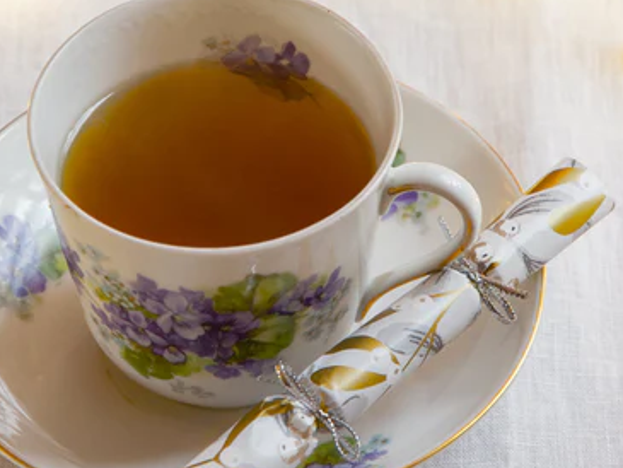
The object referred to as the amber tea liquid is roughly 7.1cm long.
